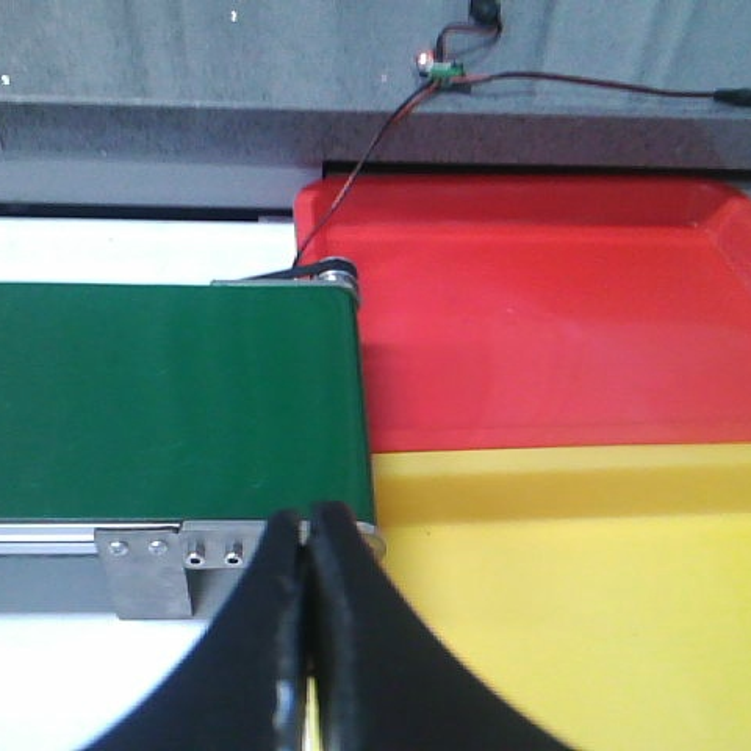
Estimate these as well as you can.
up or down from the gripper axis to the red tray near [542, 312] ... Down.
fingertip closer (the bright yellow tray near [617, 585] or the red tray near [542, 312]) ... The bright yellow tray.
